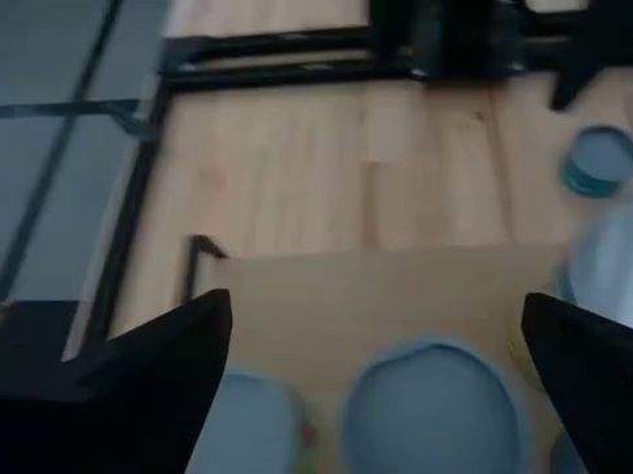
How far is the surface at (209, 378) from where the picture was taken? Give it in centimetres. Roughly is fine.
9

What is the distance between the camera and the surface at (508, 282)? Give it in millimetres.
239

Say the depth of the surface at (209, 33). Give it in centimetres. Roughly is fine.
59

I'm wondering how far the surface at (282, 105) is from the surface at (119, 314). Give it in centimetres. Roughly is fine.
30

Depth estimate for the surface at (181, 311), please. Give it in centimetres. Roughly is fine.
9

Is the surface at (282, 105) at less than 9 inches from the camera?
No

